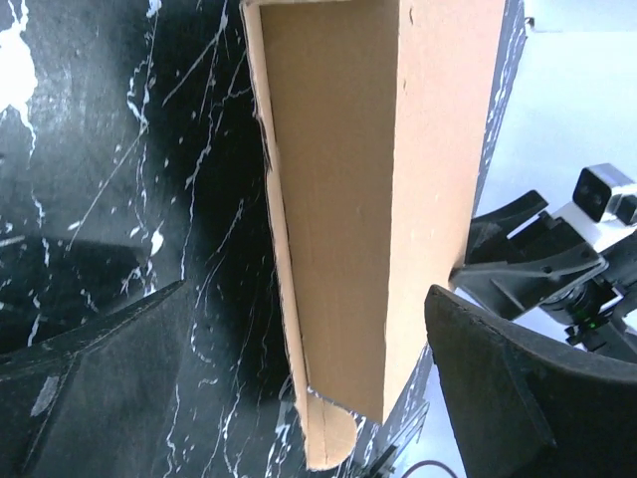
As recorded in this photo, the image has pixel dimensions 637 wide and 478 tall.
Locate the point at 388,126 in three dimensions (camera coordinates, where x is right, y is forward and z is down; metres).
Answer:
(0.029, 0.147, -0.043)

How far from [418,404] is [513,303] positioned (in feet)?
1.51

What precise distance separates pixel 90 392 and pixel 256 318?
0.458 ft

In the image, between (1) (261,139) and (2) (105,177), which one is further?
(1) (261,139)

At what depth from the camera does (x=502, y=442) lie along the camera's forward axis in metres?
0.09

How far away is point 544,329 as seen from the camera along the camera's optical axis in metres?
0.68

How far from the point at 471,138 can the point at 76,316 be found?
25.5 centimetres

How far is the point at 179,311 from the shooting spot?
0.13 meters

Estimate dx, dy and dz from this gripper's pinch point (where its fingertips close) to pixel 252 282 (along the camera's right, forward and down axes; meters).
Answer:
(-0.029, 0.058, 0.003)

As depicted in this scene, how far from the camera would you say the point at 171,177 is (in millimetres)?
149

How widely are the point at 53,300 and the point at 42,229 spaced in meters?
0.02

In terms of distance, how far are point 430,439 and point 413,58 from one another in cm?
83.3

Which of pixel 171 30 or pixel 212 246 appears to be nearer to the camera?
pixel 171 30

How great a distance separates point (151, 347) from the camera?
0.366ft

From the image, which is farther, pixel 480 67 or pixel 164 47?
pixel 480 67

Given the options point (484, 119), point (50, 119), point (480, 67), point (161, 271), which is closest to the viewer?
point (50, 119)

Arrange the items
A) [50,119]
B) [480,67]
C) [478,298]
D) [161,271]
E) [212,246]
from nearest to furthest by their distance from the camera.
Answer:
[50,119] → [161,271] → [212,246] → [480,67] → [478,298]

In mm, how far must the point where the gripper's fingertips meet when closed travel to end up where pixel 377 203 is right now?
49

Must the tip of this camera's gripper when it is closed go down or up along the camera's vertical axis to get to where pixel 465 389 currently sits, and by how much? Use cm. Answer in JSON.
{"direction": "down", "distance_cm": 2.2}

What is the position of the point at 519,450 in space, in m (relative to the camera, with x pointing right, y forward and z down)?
(0.043, 0.080, 0.043)

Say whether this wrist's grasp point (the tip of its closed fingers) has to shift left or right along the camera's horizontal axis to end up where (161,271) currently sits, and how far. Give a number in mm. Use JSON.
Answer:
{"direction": "left", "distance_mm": 58}

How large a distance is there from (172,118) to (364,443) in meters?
0.47

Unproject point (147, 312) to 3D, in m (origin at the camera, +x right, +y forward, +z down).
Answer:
(-0.046, 0.109, 0.020)

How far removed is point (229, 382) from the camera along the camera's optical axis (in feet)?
0.70

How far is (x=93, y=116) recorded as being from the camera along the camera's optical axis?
0.12m

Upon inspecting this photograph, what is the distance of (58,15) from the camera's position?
10.5 cm

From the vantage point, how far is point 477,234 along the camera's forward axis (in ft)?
1.27
